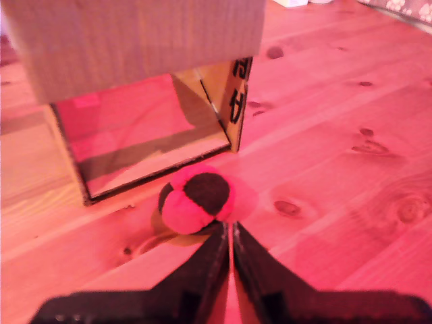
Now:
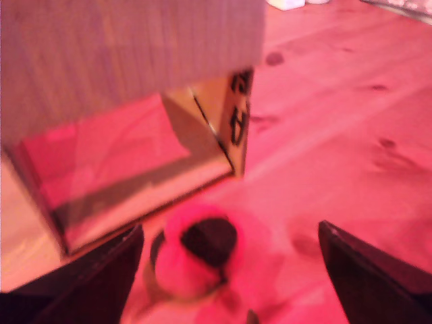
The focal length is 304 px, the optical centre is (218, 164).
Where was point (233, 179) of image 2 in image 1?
[230, 152]
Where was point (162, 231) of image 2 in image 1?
[169, 183]
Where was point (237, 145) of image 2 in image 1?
[235, 122]
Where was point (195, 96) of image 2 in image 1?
[201, 79]
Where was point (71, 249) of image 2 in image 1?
[93, 195]
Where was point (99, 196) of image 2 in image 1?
[117, 156]
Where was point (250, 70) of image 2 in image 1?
[249, 58]
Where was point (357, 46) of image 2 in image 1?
[351, 46]
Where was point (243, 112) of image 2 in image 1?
[241, 94]
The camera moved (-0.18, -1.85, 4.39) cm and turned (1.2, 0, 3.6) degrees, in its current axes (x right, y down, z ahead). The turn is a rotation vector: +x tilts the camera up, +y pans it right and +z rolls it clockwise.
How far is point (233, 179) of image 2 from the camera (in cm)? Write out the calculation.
Match in image 1: (230, 152)
Lens distortion: small
Corrected for the turn = (230, 152) rotated by (-1.2, 0, -3.6) degrees = (229, 158)
Shift in y = 158 - 179 = -21 px
Pixels from centre = 158 - 164 = -6 px
Depth = (focal length * move down - pixels from centre * move ahead) / shift = (304 * (-1.85) - (-6) * 4.39) / (-21) = (-562.4 - (-26.34)) / (-21) = -536.06 / (-21) = 25.5 cm
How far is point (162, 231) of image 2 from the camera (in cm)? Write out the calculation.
Match in image 1: (169, 183)
Lens distortion: small
Corrected for the turn = (169, 183) rotated by (-1.2, 0, -3.6) degrees = (170, 192)
Shift in y = 192 - 231 = -39 px
Pixels from centre = 192 - 164 = 28 px
Depth = (focal length * move down - pixels from centre * move ahead) / shift = (304 * (-1.85) - 28 * 4.39) / (-39) = (-562.4 - 122.92) / (-39) = -685.32 / (-39) = 17.6 cm
